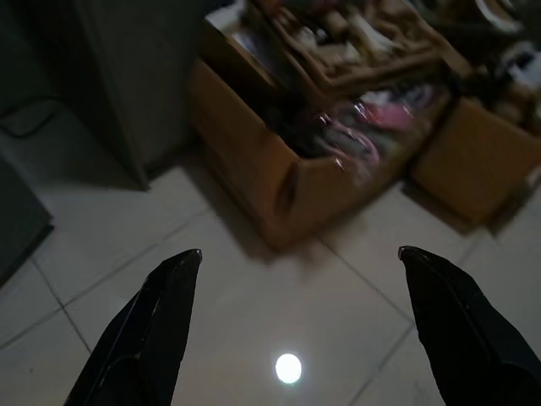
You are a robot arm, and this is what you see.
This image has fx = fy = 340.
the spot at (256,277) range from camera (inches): 33.9
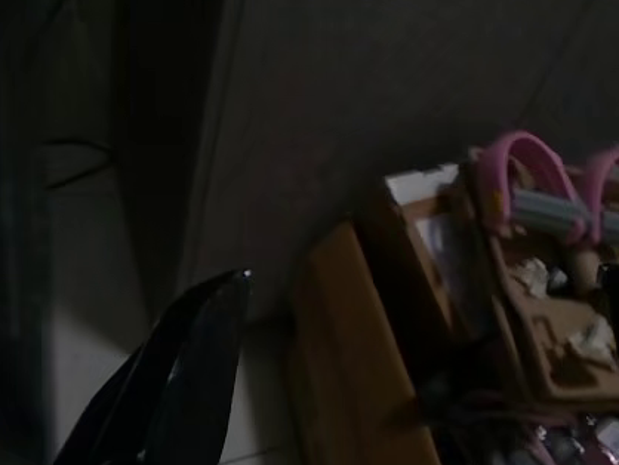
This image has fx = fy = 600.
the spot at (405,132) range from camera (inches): 28.6
